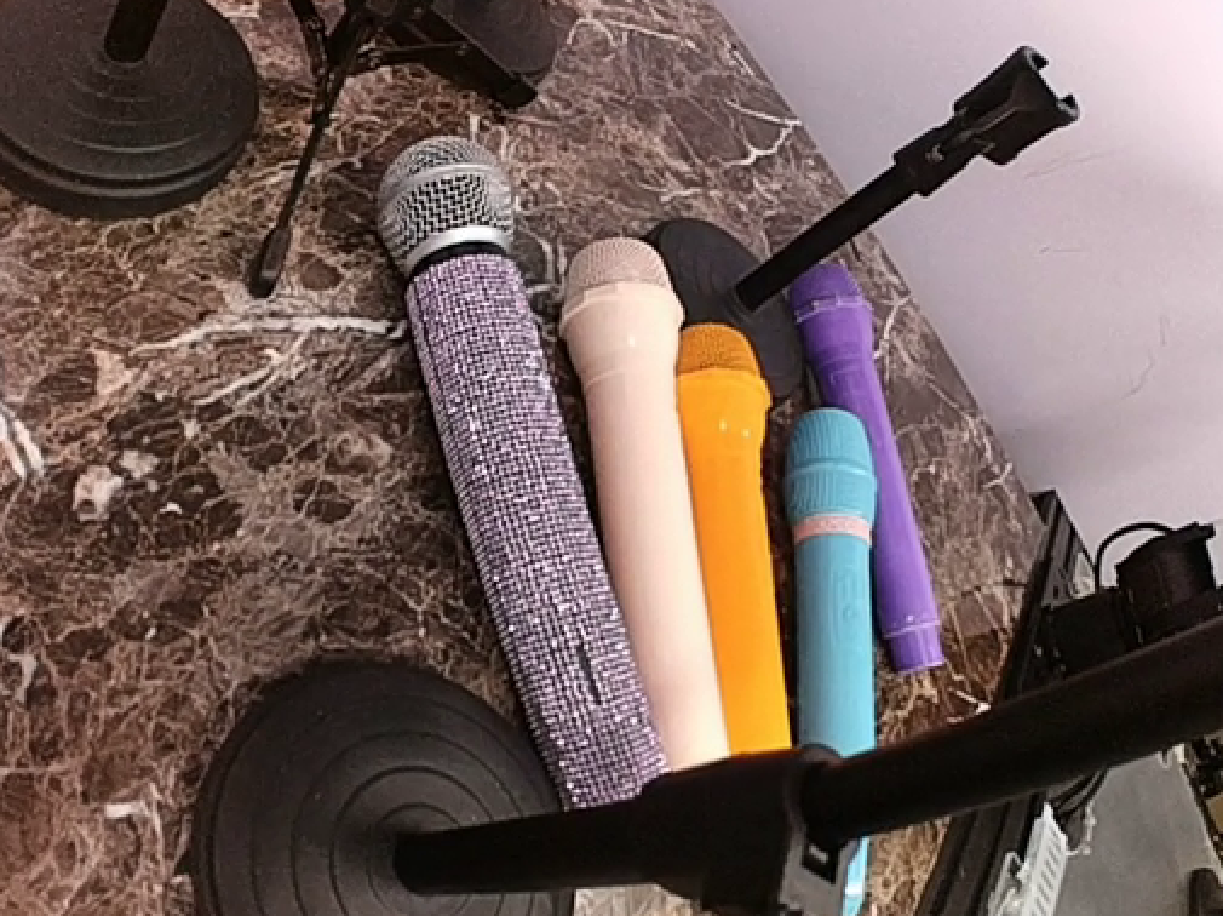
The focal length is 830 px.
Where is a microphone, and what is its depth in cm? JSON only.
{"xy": [446, 202], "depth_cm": 24.8}
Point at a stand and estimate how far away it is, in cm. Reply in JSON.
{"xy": [1011, 110], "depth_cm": 31.2}
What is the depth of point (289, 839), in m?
0.17
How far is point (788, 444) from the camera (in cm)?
40.2
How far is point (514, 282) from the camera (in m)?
0.26
